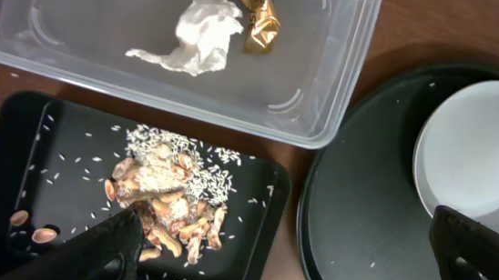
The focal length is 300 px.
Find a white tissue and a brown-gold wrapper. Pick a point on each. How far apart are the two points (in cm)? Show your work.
White tissue: pixel (208, 24), depth ~ 26.1 cm
Brown-gold wrapper: pixel (263, 19), depth ~ 28.5 cm
Offset in the image plane ~ 4.8 cm
Depth offset = 28.5 - 26.1 = 2.4 cm
Total distance = sqrt(offset in the image plane**2 + depth offset**2) = sqrt(4.8**2 + 2.4**2) = 5.4 cm
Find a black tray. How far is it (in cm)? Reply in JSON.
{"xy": [61, 203], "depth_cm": 30.7}
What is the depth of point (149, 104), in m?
0.232
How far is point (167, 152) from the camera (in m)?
0.314
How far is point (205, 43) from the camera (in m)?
0.265
